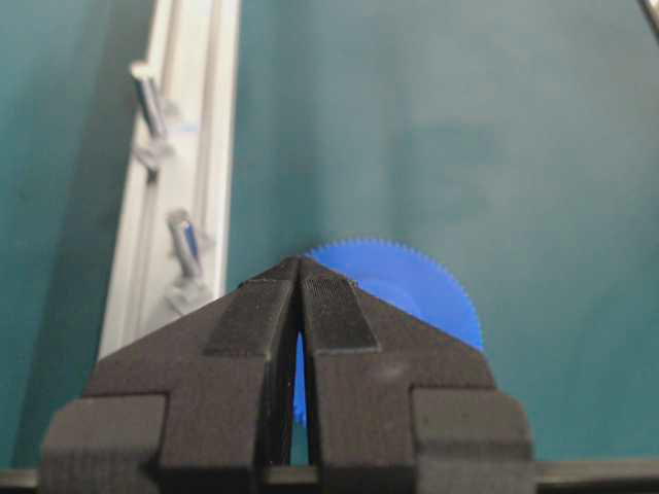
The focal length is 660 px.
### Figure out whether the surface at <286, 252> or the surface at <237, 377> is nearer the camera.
The surface at <237, 377>, by the look of it.

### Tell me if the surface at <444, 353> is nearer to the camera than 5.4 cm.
No.

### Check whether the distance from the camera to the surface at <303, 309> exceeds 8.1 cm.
Yes.

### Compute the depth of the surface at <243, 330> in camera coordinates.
About 11.0 cm from the camera.

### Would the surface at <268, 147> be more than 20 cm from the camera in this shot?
Yes.

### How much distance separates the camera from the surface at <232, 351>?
It's 10.1 cm away.

